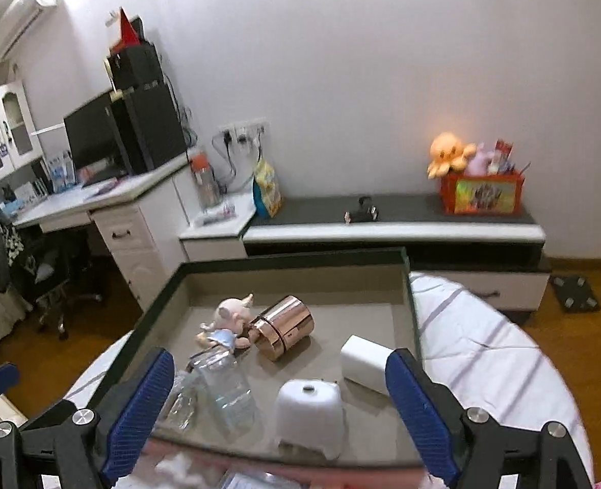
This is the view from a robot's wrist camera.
Range to the white rectangular block at 363,364?
Answer: 0.242 m.
Estimate the distance from the camera to the surface at 450,101.
Answer: Depth: 1.098 m.
If you measured straight from the low dark-topped cabinet at 412,216 to the white rectangular block at 363,364 with a ruler, what would you get?
Answer: 1.009 m
Report the depth value at the rose-gold metal cylinder at 284,328.
Answer: About 0.292 m from the camera.
What's the distance from my viewpoint to the low dark-topped cabinet at 412,216?
Answer: I'd say 1.156 m.
